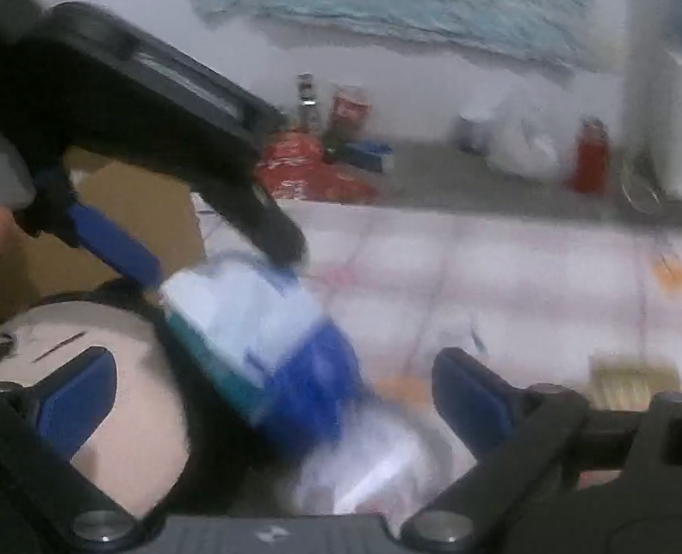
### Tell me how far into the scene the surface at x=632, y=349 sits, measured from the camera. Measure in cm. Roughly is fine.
I'd estimate 34 centimeters.

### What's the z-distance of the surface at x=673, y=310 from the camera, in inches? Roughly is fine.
Around 14 inches.

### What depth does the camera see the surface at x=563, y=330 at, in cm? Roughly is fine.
Close to 36 centimeters.

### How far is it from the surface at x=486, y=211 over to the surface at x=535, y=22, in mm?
The distance is about 541 millimeters.

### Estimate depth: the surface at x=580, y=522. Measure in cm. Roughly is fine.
The depth is 6 centimeters.

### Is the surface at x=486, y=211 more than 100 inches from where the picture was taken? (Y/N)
N.

